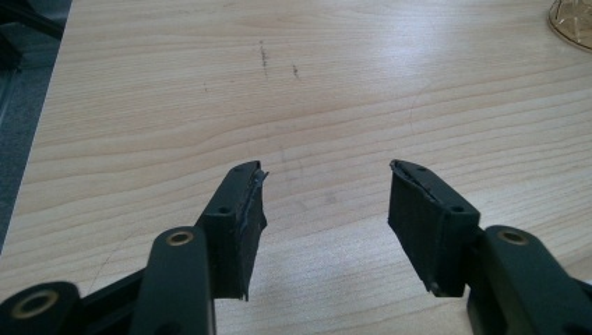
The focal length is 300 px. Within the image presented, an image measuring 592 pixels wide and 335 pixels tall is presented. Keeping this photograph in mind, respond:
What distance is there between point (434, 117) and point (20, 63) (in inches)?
62.41

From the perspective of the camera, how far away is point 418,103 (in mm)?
201

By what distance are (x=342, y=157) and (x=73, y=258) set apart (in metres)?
0.150

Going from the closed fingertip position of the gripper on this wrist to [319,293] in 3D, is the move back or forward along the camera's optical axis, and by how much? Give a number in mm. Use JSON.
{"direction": "forward", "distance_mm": 26}

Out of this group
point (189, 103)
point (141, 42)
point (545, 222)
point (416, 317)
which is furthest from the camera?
point (141, 42)

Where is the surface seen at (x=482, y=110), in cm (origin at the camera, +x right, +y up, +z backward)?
(12.2, 3.7, -19.8)

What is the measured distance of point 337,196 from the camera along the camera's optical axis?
0.166 meters

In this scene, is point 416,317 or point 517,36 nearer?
point 416,317

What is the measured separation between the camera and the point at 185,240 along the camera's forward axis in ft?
0.230

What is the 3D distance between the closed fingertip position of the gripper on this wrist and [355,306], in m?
0.062

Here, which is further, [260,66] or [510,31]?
[510,31]

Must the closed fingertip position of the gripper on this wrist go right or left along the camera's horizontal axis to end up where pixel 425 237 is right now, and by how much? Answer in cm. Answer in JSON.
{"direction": "right", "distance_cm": 2.5}

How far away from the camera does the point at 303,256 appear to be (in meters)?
0.149

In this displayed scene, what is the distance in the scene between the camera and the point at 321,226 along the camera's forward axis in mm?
157

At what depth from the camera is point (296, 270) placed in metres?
0.145

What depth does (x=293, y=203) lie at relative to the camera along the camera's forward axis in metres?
0.164

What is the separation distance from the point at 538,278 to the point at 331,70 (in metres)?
0.187

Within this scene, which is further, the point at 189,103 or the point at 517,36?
the point at 517,36

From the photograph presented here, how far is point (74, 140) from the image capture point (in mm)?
186

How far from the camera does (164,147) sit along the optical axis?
0.184m

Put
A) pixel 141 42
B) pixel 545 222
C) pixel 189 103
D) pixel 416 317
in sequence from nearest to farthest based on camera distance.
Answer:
1. pixel 416 317
2. pixel 545 222
3. pixel 189 103
4. pixel 141 42

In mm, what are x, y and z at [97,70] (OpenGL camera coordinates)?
(-145, 71, -218)

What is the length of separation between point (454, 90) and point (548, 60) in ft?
0.275

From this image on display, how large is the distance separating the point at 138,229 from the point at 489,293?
15.4 cm

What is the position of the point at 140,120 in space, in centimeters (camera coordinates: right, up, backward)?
(-10.0, 3.0, -19.4)

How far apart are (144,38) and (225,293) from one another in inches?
9.07

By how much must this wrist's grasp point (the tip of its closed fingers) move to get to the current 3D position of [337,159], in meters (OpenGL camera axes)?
(0.014, 0.012, -0.065)
